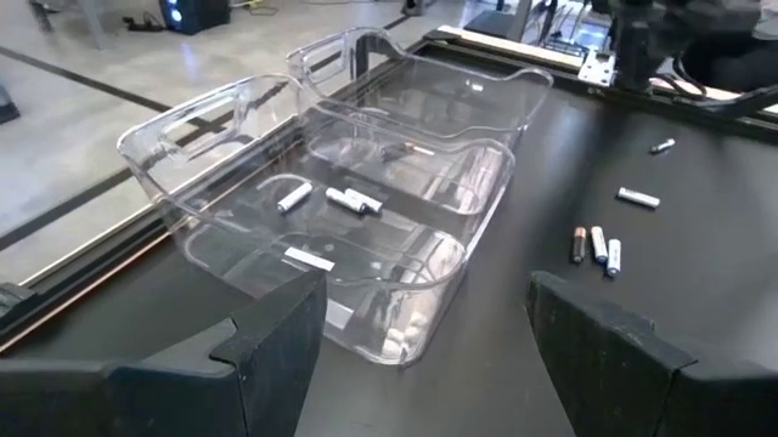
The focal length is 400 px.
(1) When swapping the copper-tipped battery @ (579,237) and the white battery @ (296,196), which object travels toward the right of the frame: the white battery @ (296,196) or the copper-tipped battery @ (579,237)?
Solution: The white battery.
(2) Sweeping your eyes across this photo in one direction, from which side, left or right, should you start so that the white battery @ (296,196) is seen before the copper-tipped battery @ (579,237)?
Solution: Left.
